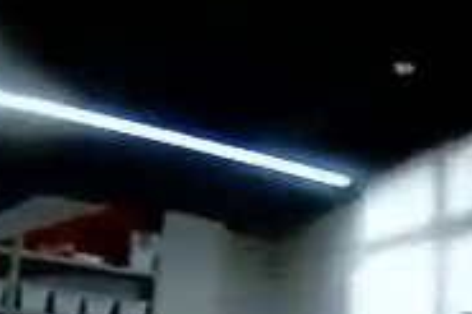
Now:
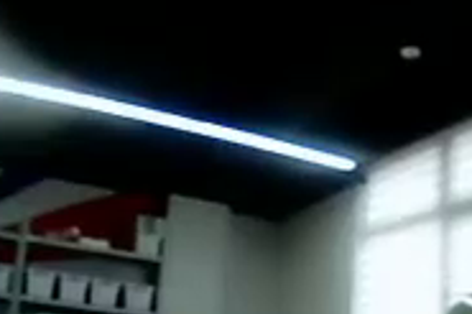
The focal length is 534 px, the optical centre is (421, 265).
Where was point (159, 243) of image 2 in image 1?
[153, 259]
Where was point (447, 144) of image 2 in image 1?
[443, 160]
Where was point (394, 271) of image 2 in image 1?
[388, 289]
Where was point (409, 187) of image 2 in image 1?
[405, 204]
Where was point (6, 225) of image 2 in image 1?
[0, 240]
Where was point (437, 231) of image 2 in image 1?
[432, 248]
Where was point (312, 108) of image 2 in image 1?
[307, 125]
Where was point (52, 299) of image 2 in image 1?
out of view
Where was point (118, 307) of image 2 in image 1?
out of view
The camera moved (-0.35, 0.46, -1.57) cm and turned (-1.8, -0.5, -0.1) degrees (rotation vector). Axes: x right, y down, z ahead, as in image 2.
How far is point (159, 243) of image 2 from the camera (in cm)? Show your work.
In image 1: (153, 259)
Lens distortion: too large to triangulate
Depth by eye ≈ 486.5 cm
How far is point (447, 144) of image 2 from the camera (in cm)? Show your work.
In image 1: (443, 160)
Lens distortion: small
With the camera's turn undone = (443, 160) rotated by (1.8, 0.5, 0.1) degrees = (448, 142)
Disparity in y = 142 - 144 = -2 px, too small to triangulate
Depth by eye ≈ 405.9 cm
